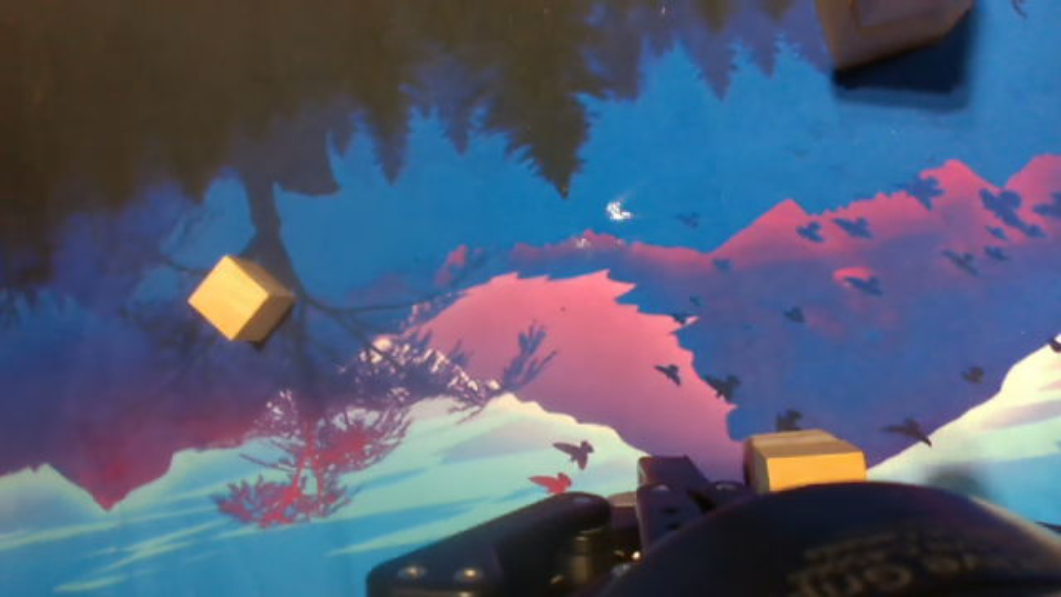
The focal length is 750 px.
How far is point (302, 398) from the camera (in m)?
0.389
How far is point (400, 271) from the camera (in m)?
0.386
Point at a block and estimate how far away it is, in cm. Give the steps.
Location: (241, 299)
Edge pixels: (209, 273), (273, 327)
Size in the image = sqrt((273 - 209)^2 + (327 - 273)^2) = 84 px
Real size ≈ 4.1 cm
Depth = focal length * real size / size in the image = 750 * 4.1 / 84 = 36.6 cm
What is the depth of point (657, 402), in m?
0.364
